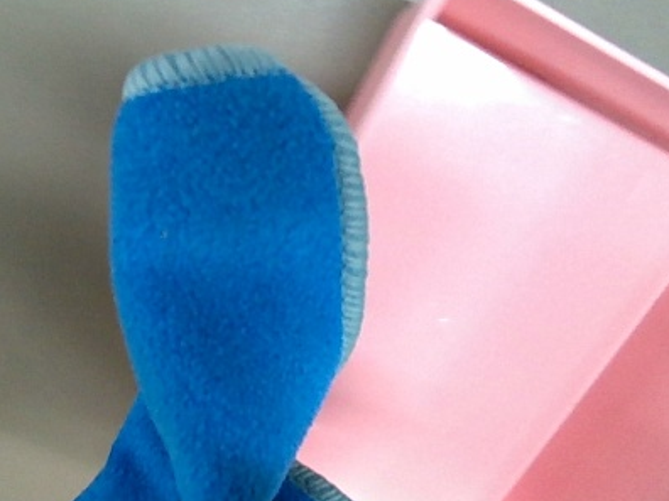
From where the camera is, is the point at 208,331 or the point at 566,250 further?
the point at 566,250

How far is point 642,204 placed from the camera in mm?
390

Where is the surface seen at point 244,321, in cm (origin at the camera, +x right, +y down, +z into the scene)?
(-1.9, 1.5, 13.3)

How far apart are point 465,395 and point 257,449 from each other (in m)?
0.31

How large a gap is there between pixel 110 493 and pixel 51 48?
26.2 centimetres

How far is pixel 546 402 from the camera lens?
0.43 m

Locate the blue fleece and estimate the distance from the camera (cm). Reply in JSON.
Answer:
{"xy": [237, 356], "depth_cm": 13.2}

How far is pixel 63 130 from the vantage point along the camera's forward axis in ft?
1.14

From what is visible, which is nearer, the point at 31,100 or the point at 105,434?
the point at 31,100

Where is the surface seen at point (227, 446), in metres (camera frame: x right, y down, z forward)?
(-0.022, 0.039, 0.129)

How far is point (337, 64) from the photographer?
13.74 inches

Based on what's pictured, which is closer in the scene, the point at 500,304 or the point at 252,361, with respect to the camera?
the point at 252,361

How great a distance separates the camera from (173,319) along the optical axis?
132 millimetres

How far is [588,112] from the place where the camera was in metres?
0.37

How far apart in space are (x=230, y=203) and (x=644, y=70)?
0.680 feet

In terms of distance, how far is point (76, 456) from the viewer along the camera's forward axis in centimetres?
41.9

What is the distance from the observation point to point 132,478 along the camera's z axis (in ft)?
0.49

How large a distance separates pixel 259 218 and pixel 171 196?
0.02m
